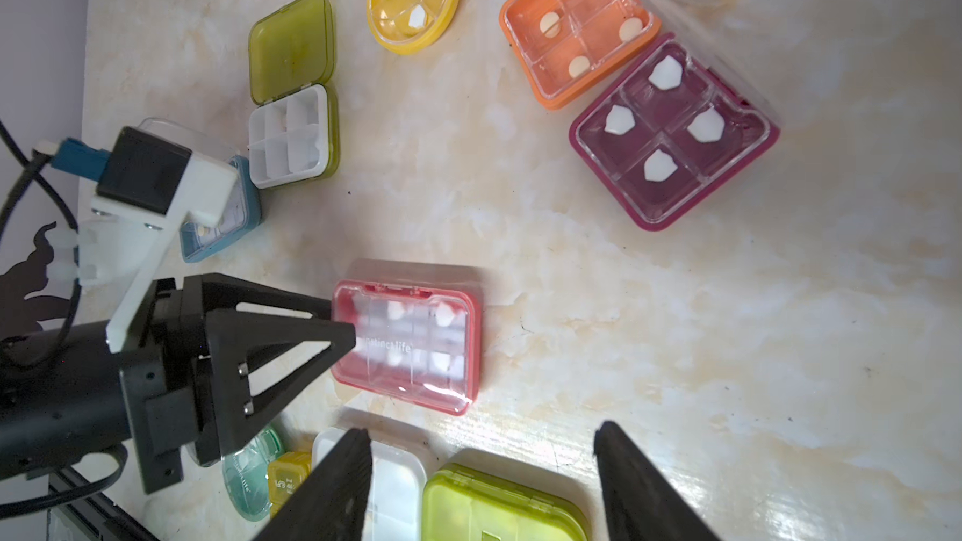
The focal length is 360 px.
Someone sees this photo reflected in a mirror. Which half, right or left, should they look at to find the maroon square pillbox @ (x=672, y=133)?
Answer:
Left
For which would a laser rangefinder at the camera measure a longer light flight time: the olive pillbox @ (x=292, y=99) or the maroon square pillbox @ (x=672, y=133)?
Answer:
The olive pillbox
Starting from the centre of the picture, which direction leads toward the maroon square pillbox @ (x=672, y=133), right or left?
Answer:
Right
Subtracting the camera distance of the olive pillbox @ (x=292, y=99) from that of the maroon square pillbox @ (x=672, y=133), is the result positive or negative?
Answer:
Negative
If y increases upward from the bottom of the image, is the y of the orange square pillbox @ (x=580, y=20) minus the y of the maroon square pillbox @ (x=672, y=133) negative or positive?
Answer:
Positive
